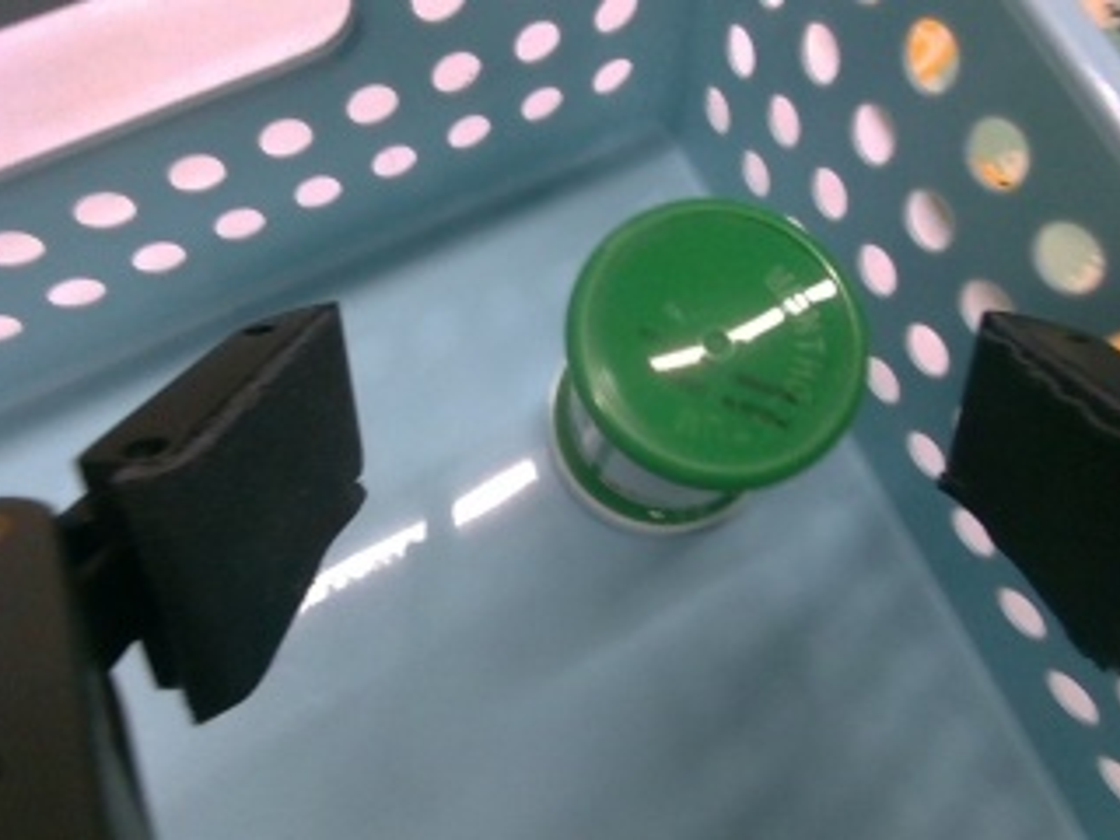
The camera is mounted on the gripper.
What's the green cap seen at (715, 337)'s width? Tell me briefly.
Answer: My estimate is 39 mm.
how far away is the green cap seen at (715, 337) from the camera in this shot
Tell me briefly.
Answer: 98 mm or so.
